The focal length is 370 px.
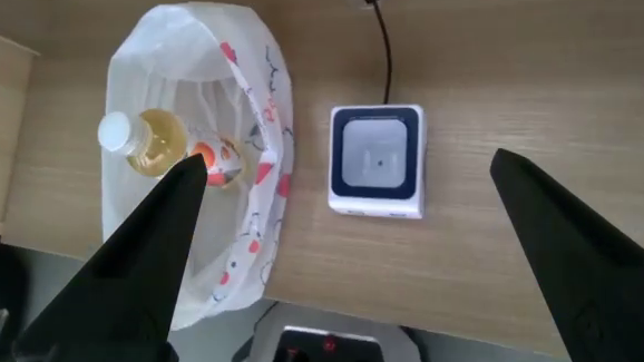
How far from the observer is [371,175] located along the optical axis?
0.351 m

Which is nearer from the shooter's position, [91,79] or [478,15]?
[478,15]

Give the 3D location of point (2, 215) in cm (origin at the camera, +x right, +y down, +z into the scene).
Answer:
(-53.3, 5.8, 59.7)

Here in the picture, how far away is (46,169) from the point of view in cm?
57.3

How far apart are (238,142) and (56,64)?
0.404 metres

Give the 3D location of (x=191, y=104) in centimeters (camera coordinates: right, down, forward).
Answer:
(-17.2, -10.2, 47.7)

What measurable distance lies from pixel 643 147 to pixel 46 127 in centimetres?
79.4

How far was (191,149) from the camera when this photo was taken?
38.2 centimetres

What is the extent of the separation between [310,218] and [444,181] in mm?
153

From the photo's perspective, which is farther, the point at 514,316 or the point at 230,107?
the point at 230,107

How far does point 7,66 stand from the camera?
58.1 centimetres

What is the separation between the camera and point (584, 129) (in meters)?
0.351

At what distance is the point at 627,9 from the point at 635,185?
0.173 metres

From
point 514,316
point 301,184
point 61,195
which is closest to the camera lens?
point 514,316

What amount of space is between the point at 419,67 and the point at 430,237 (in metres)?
0.190

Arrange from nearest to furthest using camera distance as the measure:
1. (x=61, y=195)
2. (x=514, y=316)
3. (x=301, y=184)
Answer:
(x=514, y=316)
(x=301, y=184)
(x=61, y=195)

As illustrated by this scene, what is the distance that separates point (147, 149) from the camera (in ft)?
1.130

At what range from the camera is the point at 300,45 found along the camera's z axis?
1.533 feet

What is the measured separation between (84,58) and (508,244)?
67.2cm

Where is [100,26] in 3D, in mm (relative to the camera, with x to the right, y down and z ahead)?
(-363, -255, 590)

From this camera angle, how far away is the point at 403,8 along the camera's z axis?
427mm

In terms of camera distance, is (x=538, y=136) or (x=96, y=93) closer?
(x=538, y=136)

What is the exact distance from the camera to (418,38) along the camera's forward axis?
0.416 metres
